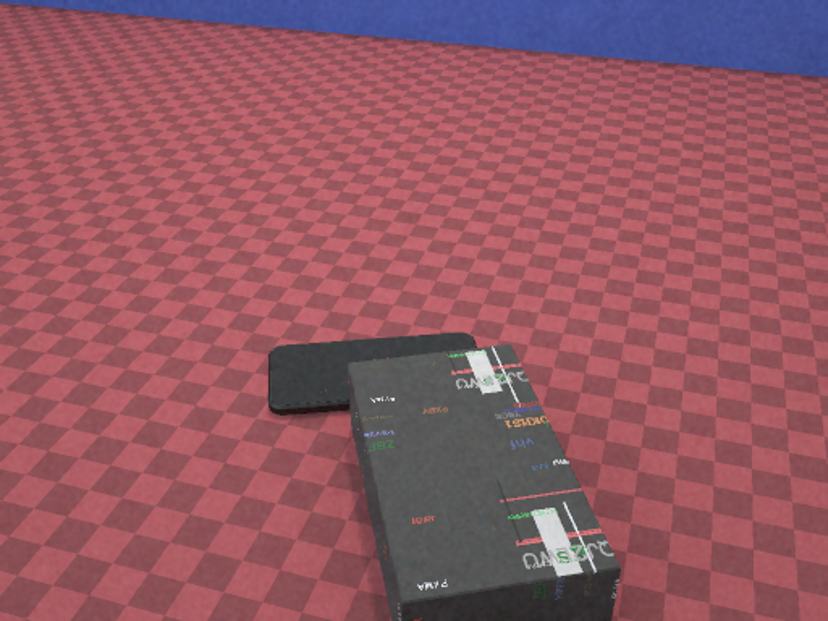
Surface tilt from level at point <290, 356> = 0 deg
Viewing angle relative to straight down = 57 deg
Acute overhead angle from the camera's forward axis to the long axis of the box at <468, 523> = 11 deg
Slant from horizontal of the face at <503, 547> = 0 deg
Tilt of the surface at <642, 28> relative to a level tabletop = 90 deg
